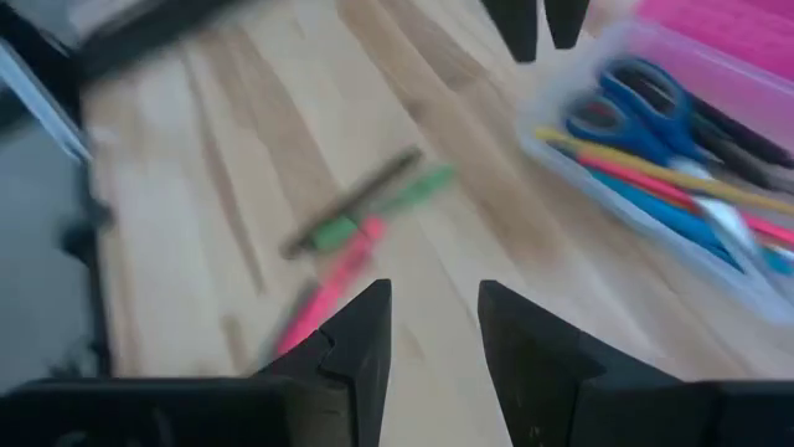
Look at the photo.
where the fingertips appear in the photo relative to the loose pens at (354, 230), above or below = below
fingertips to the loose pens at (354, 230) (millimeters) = 225
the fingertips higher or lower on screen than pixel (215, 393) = higher
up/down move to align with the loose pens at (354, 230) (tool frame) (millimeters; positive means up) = -63
